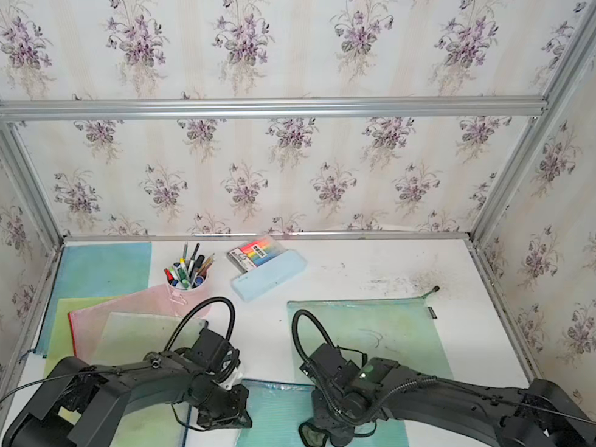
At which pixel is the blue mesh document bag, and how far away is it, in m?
(83, 271), 1.160 m
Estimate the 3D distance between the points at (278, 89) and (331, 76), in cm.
11.4
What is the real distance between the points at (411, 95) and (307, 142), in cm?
25.2
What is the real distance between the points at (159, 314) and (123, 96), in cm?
49.2
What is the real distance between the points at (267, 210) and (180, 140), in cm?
30.0
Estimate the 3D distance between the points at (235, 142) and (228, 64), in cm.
18.9
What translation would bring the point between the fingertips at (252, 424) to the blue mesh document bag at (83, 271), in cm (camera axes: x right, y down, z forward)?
-44.2, -31.2, 26.9
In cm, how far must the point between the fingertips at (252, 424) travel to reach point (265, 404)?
5.0
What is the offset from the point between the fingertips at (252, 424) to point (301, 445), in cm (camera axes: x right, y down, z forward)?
9.7, 3.4, -2.1
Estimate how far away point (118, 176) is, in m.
1.13
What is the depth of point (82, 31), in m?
0.87
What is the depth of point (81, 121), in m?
1.02
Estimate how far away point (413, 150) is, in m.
1.09
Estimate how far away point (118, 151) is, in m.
1.08
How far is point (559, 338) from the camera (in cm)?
98.5
